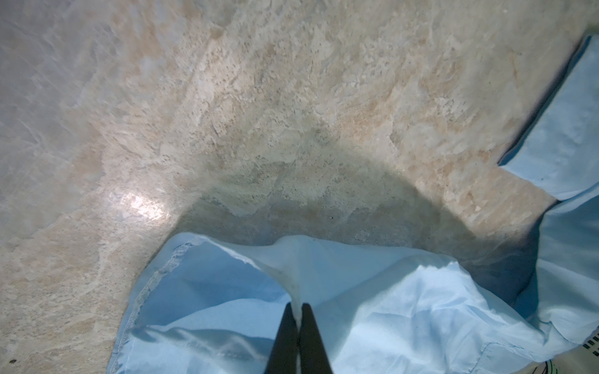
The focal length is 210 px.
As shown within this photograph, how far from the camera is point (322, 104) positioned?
5.28 inches

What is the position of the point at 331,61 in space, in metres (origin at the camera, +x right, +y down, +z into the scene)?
(0.022, -0.072, 0.125)

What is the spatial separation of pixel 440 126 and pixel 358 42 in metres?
0.092

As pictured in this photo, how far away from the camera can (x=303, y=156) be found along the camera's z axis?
146 millimetres

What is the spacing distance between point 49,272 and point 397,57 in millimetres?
260

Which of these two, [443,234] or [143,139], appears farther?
[443,234]

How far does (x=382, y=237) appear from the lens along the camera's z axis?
0.201 meters

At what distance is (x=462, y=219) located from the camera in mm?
219

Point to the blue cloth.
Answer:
(389, 307)

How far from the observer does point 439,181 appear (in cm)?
18.8

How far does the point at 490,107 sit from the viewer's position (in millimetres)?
167

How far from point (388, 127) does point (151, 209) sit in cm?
17.0

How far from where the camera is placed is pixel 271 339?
0.178m

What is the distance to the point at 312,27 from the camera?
0.115 meters

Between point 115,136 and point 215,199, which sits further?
point 215,199

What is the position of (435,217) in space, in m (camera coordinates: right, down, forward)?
(0.138, 0.023, 0.207)

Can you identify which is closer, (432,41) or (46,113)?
(46,113)

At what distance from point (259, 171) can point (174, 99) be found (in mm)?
61
